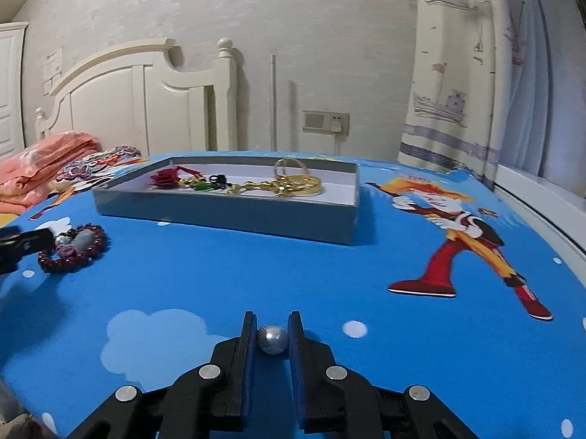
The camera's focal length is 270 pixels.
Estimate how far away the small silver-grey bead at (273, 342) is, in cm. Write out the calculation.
Physical size ≈ 1.4 cm
Endpoints: (273, 325), (273, 355)
Size in pixels = 355 - 325 = 30 px
Depth = focal length * physical size / size in pixels = 270 * 1.4 / 30 = 12.6 cm
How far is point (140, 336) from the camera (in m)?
0.13
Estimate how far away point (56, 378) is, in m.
0.10
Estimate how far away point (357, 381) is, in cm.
6.9
